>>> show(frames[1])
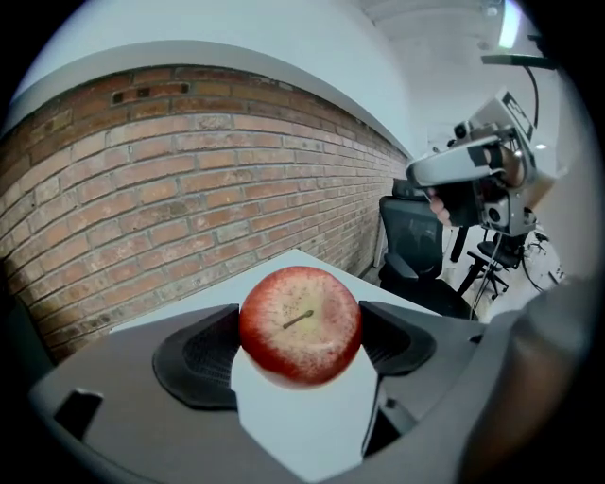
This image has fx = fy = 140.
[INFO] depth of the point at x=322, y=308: 7cm
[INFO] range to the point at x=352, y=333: 6cm
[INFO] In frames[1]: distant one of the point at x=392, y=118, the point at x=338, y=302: the point at x=392, y=118
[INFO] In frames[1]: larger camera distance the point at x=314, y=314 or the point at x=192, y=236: the point at x=192, y=236
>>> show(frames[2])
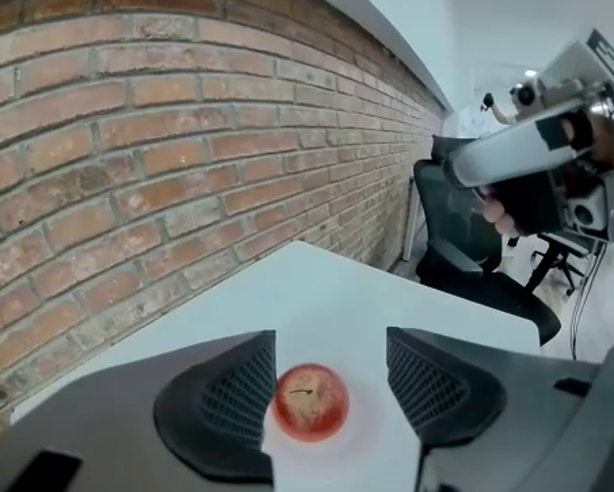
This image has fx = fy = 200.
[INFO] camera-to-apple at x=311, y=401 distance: 16cm
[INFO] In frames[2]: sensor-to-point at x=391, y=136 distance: 90cm
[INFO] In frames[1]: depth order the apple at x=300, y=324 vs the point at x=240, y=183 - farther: the point at x=240, y=183
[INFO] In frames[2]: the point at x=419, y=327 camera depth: 28cm
